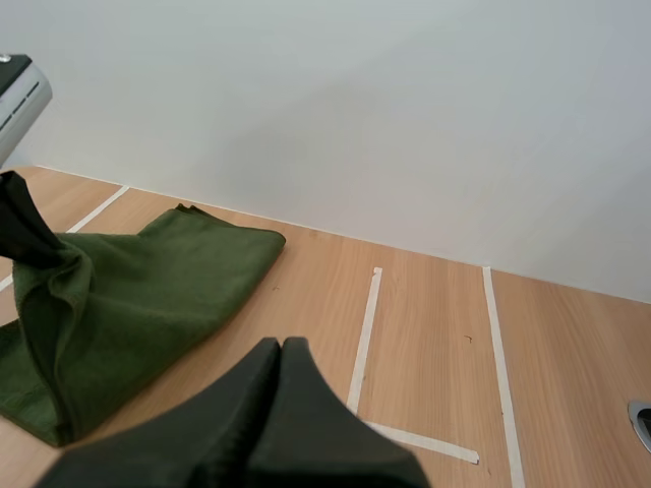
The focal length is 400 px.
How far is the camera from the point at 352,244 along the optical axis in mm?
618

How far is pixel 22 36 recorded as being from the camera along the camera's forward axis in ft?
1.777

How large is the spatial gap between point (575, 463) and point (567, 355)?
0.471ft

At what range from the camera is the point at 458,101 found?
47.3 centimetres

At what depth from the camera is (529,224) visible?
21.73 inches

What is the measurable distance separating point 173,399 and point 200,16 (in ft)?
1.441

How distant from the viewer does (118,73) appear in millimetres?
546

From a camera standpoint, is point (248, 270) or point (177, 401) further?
point (248, 270)

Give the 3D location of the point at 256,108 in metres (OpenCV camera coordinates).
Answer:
(-0.099, -0.189, 0.534)

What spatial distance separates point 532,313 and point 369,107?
1.170 ft

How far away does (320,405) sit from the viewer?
2.93 inches

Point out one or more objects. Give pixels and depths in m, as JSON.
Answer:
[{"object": "towel", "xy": [154, 276], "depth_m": 0.509}]

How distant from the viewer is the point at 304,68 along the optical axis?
488mm

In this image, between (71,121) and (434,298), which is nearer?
(434,298)

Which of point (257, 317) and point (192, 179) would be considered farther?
point (192, 179)

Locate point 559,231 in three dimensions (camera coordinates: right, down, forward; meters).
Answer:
(0.322, -0.022, 0.549)

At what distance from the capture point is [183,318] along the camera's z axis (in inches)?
17.40

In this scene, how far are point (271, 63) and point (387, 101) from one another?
0.153 metres
